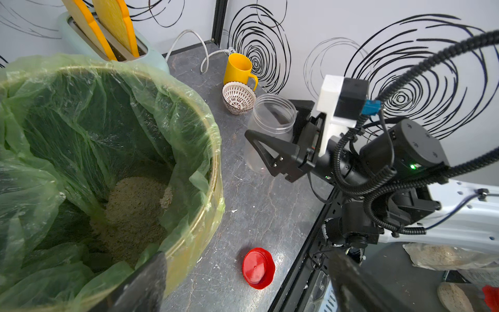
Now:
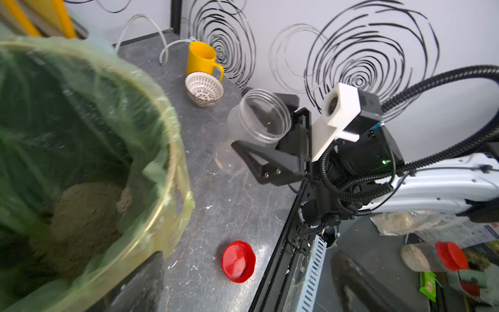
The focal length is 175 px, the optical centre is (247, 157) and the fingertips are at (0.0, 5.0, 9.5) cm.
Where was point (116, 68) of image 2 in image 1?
[174, 88]
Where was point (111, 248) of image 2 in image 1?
[163, 242]
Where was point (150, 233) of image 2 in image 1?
[194, 234]
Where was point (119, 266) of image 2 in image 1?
[168, 259]
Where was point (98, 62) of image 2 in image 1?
[161, 82]
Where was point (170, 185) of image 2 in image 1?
[211, 194]
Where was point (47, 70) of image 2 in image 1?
[122, 87]
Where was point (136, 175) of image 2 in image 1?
[177, 176]
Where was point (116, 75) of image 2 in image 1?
[174, 93]
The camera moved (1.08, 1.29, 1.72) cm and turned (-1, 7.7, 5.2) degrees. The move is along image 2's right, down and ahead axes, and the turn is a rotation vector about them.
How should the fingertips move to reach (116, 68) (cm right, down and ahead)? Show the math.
In image 1: (174, 88)
Lens distortion: small
Corrected for the turn = (174, 88) rotated by (1, -7.7, -5.2) degrees = (137, 88)
Parallax in x = 137 - 116 = 21 px
Pixels from centre = 137 - 247 = -110 px
Depth = (focal length * move right - pixels from centre * move ahead) / parallax = (175 * 1.08 - (-110) * 1.72) / 21 = (189 - (-189.2)) / 21 = 378.2 / 21 = 18.0 cm
Right of the camera ~ -13.6 cm
Down from the camera ~ -8.7 cm
From the fingertips = (right, down, depth) - fingertips = (-13.6, -8.7, 18.0) - (0.0, 5.0, 9.5) = (-13.6, -13.7, 8.5) cm
Would closing now pinch that exact spot? no
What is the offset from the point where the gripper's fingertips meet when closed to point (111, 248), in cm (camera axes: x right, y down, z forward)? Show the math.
In image 1: (163, 242)
Lens distortion: small
Corrected for the turn = (163, 242) rotated by (1, -7.7, -5.2) degrees = (142, 253)
Parallax in x = 142 - 111 = 31 px
Pixels from centre = 142 - 247 = -105 px
Depth = (focal length * move right - pixels from centre * move ahead) / parallax = (175 * 1.08 - (-105) * 1.72) / 31 = (189 - (-180.6)) / 31 = 369.6 / 31 = 11.9 cm
Right of the camera ~ -9.3 cm
Down from the camera ~ 5.8 cm
From the fingertips = (right, down, depth) - fingertips = (-9.3, 5.8, 11.9) - (0.0, 5.0, 9.5) = (-9.3, 0.8, 2.4) cm
Would closing now pinch that exact spot? no
